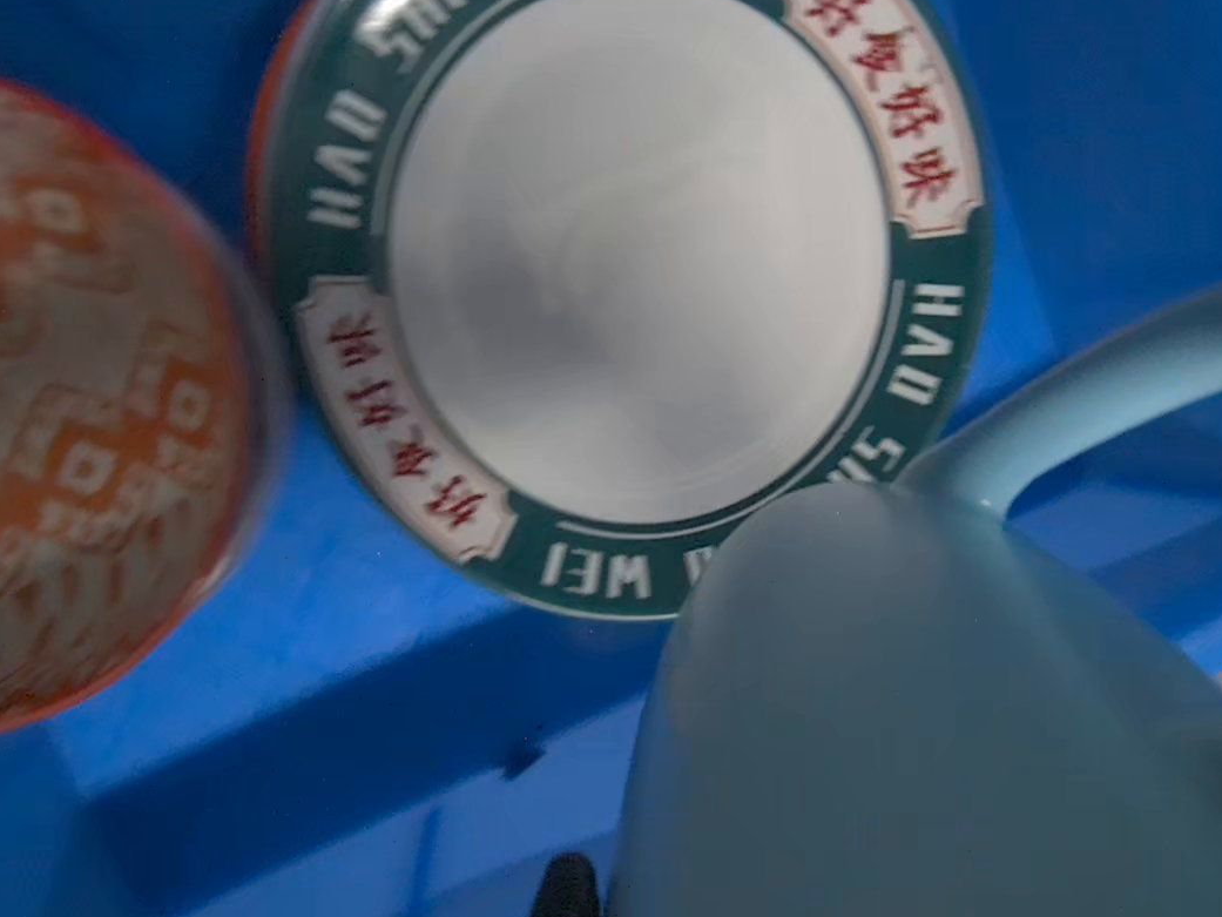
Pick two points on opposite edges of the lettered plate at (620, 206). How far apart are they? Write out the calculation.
Real size: about 17.7 cm
Opposite edges: (317, 396), (929, 8)
Size in pixels = sqrt((929 - 317)^2 + (396 - 8)^2) = 725 px
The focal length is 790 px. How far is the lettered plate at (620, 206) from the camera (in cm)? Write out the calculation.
Distance = focal length * real size / size in pixels = 790 * 17.7 / 725 = 19.3 cm
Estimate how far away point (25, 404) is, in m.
0.165
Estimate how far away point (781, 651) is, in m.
0.085
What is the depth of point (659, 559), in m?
0.212
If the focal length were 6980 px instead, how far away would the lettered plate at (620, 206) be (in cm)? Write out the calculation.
Distance = focal length * real size / size in pixels = 6980 * 17.7 / 725 = 170.4 cm
